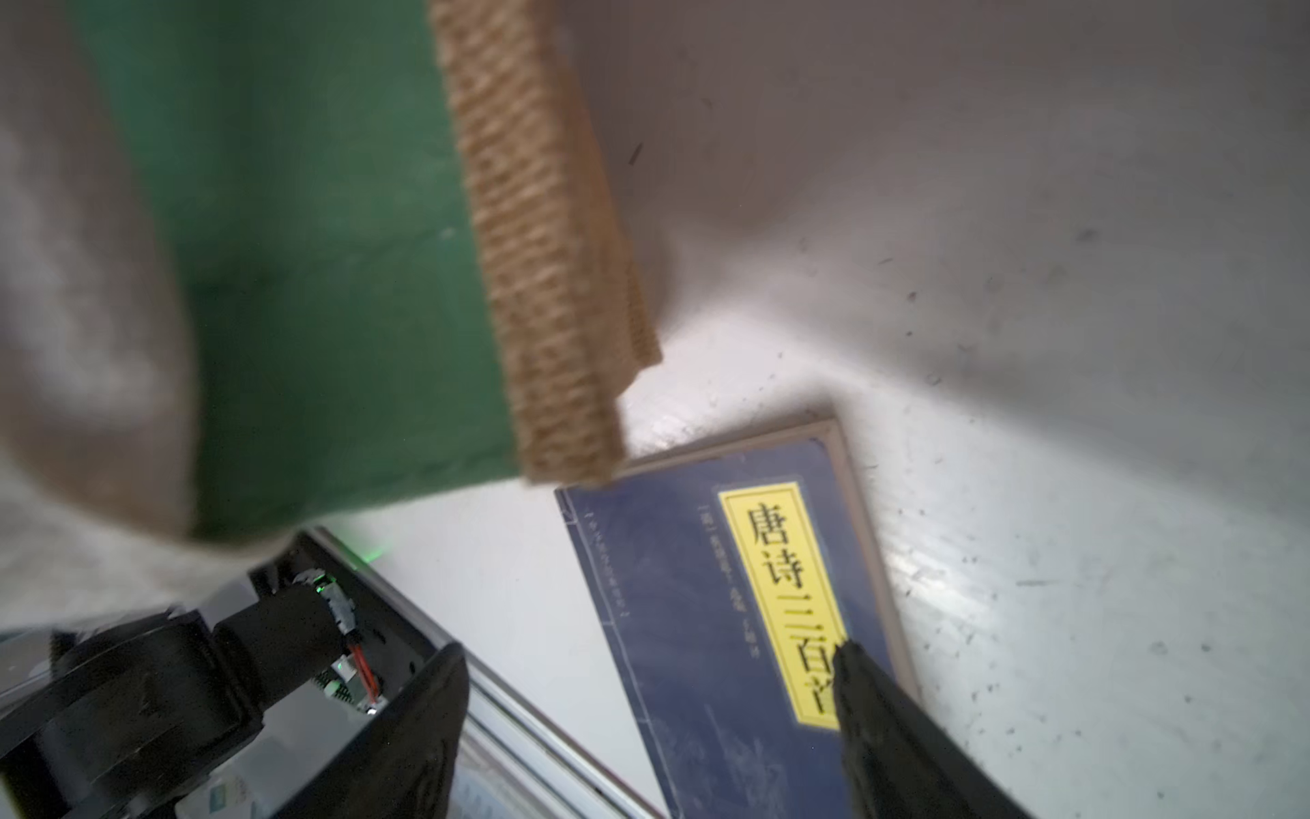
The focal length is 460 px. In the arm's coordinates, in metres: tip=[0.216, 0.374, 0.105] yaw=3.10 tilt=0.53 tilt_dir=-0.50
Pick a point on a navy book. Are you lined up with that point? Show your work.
Navy book: at (725, 547)
Going straight down, the gripper lands at: (758, 510)
Gap right in the picture ≈ -0.012 m
Gap up in the picture ≈ -0.019 m
Picture right, in the arm's axes = (cos(yaw), sin(yaw)) = (cos(3.10), sin(3.10)) = (-0.999, 0.042)
Picture up, in the arm's axes = (-sin(yaw), cos(yaw)) = (-0.042, -0.999)
Move = gap right × picture right + gap up × picture up = -0.012 × (-0.999, 0.042) + (-0.019) × (-0.042, -0.999) = (0.013, 0.018) m
Target = tip + move = (0.216, 0.374) + (0.013, 0.018) = (0.229, 0.392) m
Length of the move = √(0.013² + 0.018²) = 0.022 m
Lined up (within 0.02 m)? 0.022 ≥ 0.02, so no
